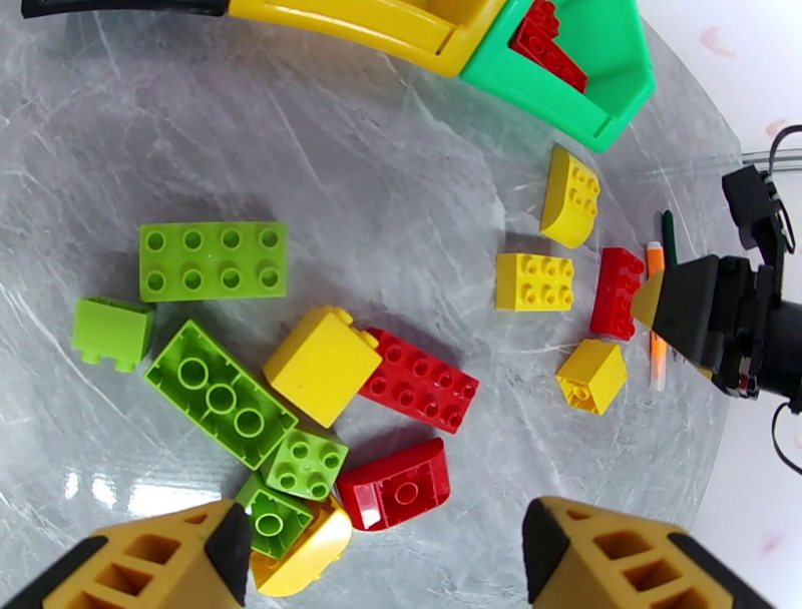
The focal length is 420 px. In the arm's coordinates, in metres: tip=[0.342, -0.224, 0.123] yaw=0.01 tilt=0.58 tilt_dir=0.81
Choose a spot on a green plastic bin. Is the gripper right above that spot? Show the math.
Green plastic bin: at (603, 36)
Where the gripper would land: (307, 417)
Offset right in the picture ≈ 0.198 m
Offset up in the picture ≈ 0.238 m
Picture right, in the arm's axes = (cos(yaw), sin(yaw)) = (cos(0.01), sin(0.01)) = (1.000, 0.010)
Picture up, in the arm's axes = (-sin(yaw), cos(yaw)) = (-0.010, 1.000)
Move = offset right · picture right + offset up · picture up = 0.198 · (1.000, 0.010) + 0.238 · (-0.010, 1.000) = (0.196, 0.240) m
Target = tip + move = (0.342, -0.224) + (0.196, 0.240) = (0.538, 0.016) m
Distance to move = √(0.196² + 0.240²) = 0.310 m
Lined up (within 0.02 m)? 0.310 ≥ 0.02, so no
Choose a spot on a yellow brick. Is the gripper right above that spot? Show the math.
Yellow brick: at (321, 365)
Where the gripper would land: (307, 417)
Offset right in the picture ≈ 0.006 m
Offset up in the picture ≈ 0.022 m
Picture right, in the arm's axes = (cos(yaw), sin(yaw)) = (cos(0.01), sin(0.01)) = (1.000, 0.010)
Picture up, in the arm's axes = (-sin(yaw), cos(yaw)) = (-0.010, 1.000)
Move = offset right · picture right + offset up · picture up = 0.006 · (1.000, 0.010) + 0.022 · (-0.010, 1.000) = (0.006, 0.022) m
Target = tip + move = (0.342, -0.224) + (0.006, 0.022) = (0.348, -0.202) m
Distance to move = √(0.006² + 0.022²) = 0.023 m
Lined up (within 0.02 m)? 0.023 ≥ 0.02, so no
